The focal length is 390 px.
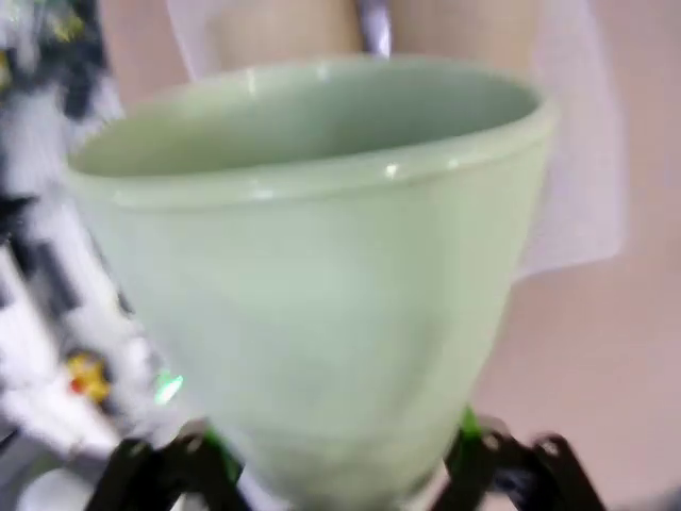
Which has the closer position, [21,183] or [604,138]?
[604,138]

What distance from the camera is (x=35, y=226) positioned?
1.823 feet

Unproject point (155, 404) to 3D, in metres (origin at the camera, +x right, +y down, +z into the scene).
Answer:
(-0.290, 0.210, 0.529)

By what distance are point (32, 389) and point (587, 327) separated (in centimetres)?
112.7

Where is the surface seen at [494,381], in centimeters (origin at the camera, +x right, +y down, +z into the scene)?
(13.8, 10.2, 32.1)

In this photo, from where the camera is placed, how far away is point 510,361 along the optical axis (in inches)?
12.13

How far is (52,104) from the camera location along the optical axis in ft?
1.440

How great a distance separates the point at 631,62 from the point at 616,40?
18 millimetres

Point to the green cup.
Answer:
(320,287)

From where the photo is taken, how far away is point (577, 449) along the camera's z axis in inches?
13.47

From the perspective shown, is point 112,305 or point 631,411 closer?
point 631,411

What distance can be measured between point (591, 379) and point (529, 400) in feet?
0.210

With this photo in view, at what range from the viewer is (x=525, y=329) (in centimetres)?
29.2

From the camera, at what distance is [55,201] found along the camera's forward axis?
1.706ft

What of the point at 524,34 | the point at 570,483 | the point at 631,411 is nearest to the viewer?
the point at 570,483

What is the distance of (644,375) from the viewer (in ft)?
0.933

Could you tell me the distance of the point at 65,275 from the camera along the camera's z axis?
0.590 meters

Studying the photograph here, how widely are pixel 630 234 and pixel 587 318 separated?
0.079 m
